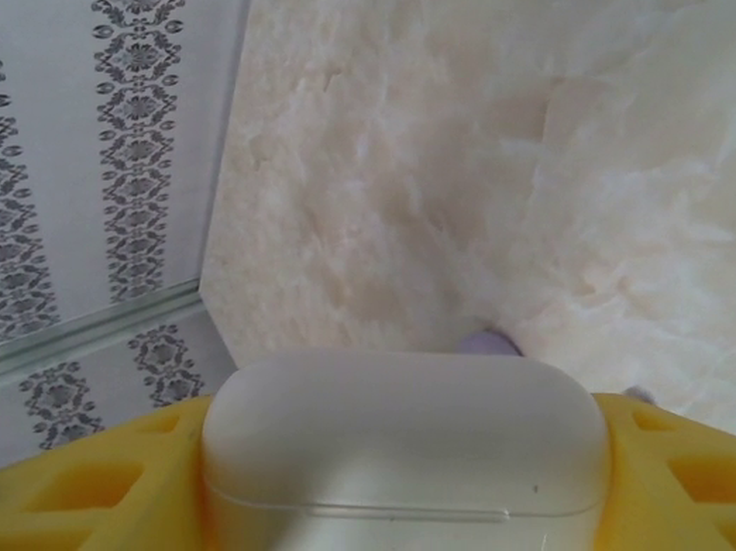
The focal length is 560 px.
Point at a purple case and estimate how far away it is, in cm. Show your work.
Location: (487, 340)
Opposite edges: (462, 341), (514, 343)
Span in the image = √((514 - 462)² + (343 - 341)²) = 52 px
Actual span ≈ 3.0 cm
Depth = focal length · actual span / span in the image = 560 · 3.0 / 52 = 32.3 cm
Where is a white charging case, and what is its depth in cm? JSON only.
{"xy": [402, 453], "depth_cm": 7.1}
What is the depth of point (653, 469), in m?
0.067
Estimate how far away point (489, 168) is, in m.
0.290
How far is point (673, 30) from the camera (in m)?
0.200
